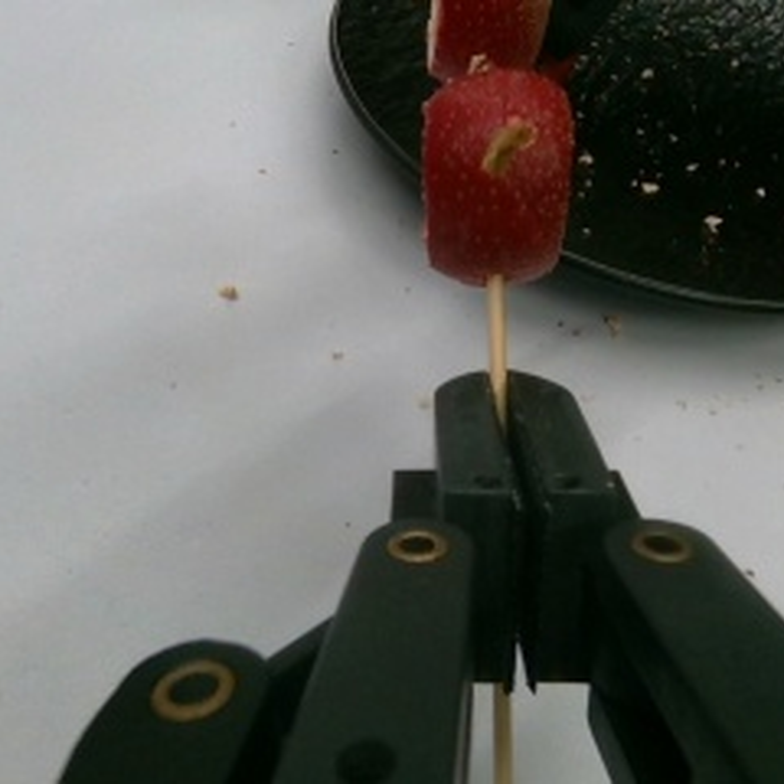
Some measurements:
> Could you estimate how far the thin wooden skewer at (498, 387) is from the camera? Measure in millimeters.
100
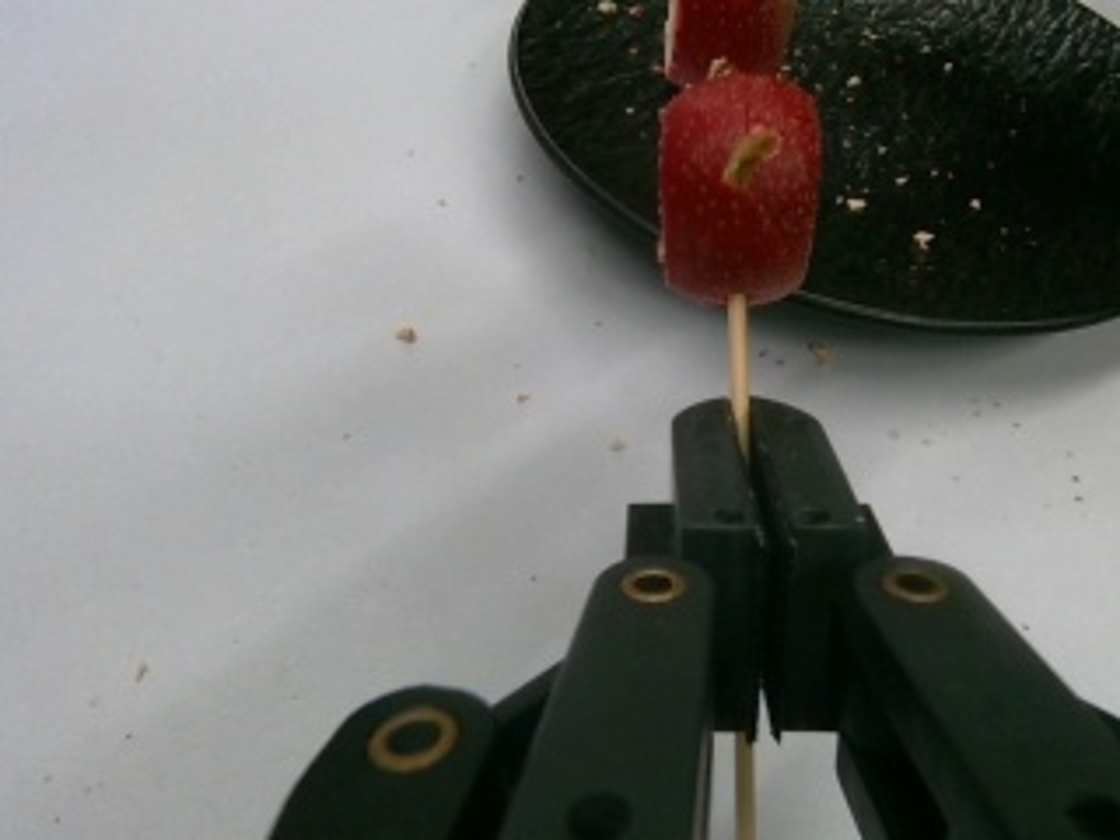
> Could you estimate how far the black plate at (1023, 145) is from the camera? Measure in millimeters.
231
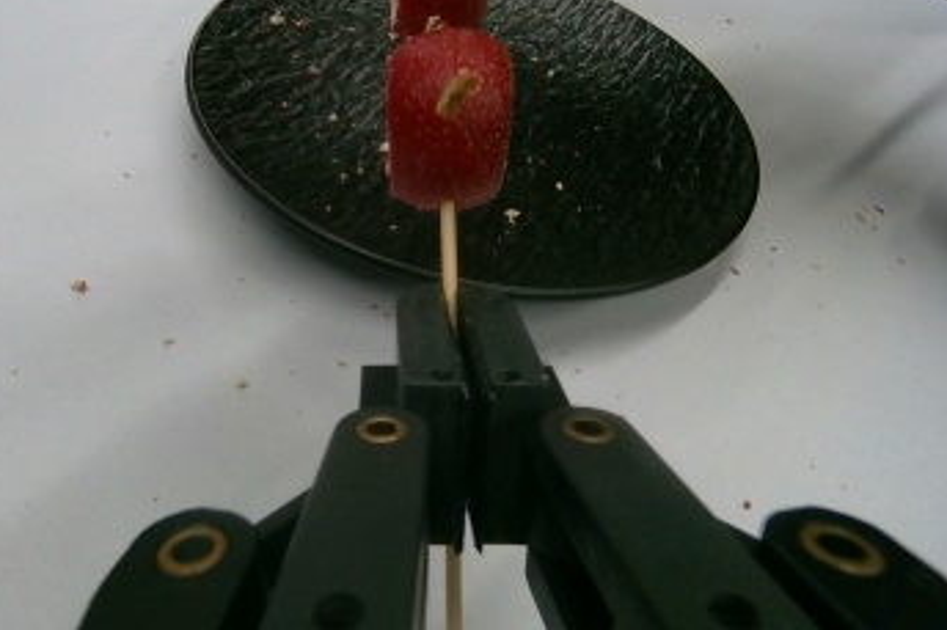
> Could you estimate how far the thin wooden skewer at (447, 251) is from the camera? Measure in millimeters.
100
